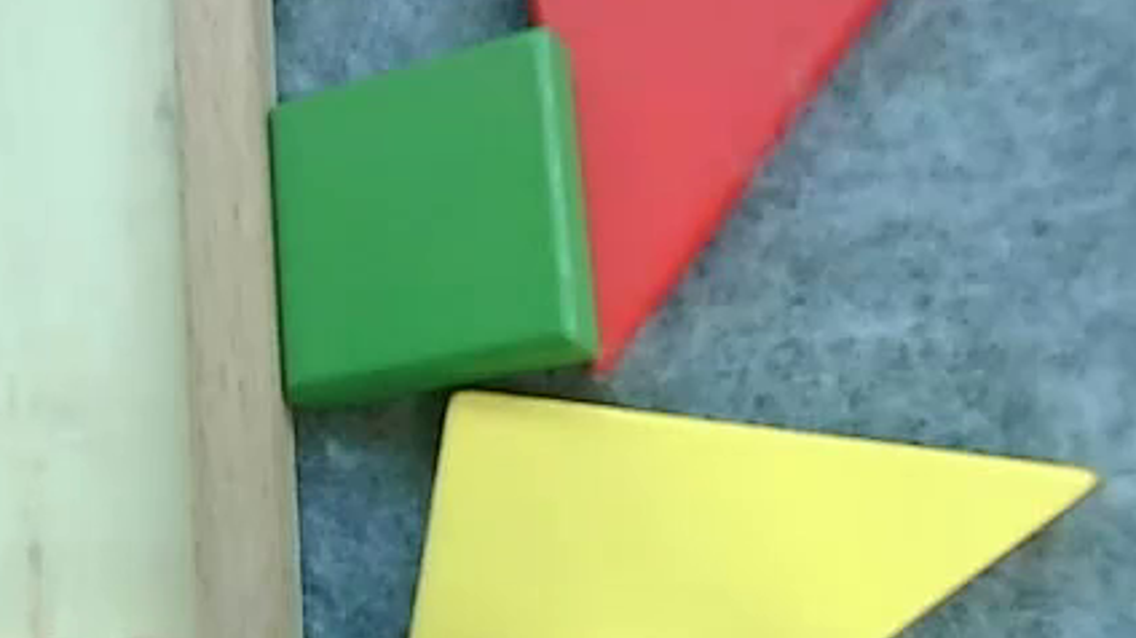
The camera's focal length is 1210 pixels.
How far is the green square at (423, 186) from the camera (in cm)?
13.3
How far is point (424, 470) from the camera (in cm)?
13.9
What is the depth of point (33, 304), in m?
0.142
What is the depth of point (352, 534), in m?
0.139
